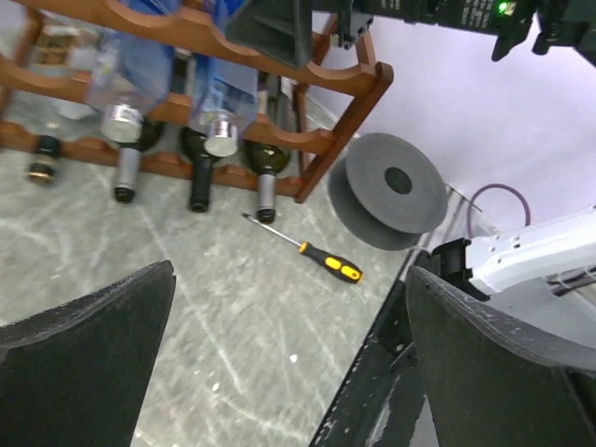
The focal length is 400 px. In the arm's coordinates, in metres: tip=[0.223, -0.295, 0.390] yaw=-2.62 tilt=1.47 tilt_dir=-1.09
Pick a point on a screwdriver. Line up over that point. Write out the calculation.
Screwdriver: at (340, 267)
Spot straight below the gripper: (165, 412)
Offset right in the image ≈ 0.206 m
Offset up in the image ≈ 0.206 m
Image right, in the arm's axes = (cos(yaw), sin(yaw)) = (cos(-2.62), sin(-2.62)) = (-0.867, -0.498)
Image up, in the arm's axes = (-sin(yaw), cos(yaw)) = (0.498, -0.867)
Move = offset right · image right + offset up · image up = 0.206 · (-0.867, -0.498) + 0.206 · (0.498, -0.867) = (-0.076, -0.281) m
Target = tip + move = (0.223, -0.295) + (-0.076, -0.281) = (0.147, -0.576) m
Distance to move = √((-0.076)² + (-0.281)²) = 0.291 m
Lined up already (within 0.02 m)? 0.291 ≥ 0.02, so no
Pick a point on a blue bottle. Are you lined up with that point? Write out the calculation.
Blue bottle: at (223, 116)
Spot straight below the gripper: (165, 412)
Offset right in the image ≈ -0.015 m (measured in the arm's xy plane; from this camera angle, the point appears right of the landing spot)
Offset up in the image ≈ 0.263 m
Image right, in the arm's axes = (cos(yaw), sin(yaw)) = (cos(-2.62), sin(-2.62)) = (-0.867, -0.498)
Image up, in the arm's axes = (-sin(yaw), cos(yaw)) = (0.498, -0.867)
Move = offset right · image right + offset up · image up = -0.015 · (-0.867, -0.498) + 0.263 · (0.498, -0.867) = (0.144, -0.221) m
Target = tip + move = (0.223, -0.295) + (0.144, -0.221) = (0.367, -0.516) m
Distance to move = √(0.144² + (-0.221)²) = 0.264 m
Lined up (within 0.02 m)? 0.264 ≥ 0.02, so no
